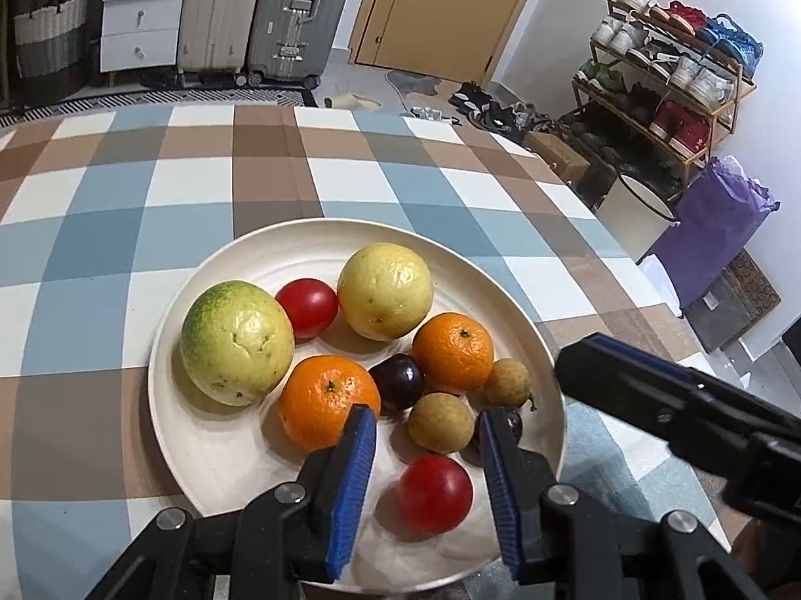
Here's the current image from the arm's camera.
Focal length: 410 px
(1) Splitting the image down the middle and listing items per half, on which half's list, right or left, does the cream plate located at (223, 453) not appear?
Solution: right
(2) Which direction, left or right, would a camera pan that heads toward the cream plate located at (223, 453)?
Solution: left
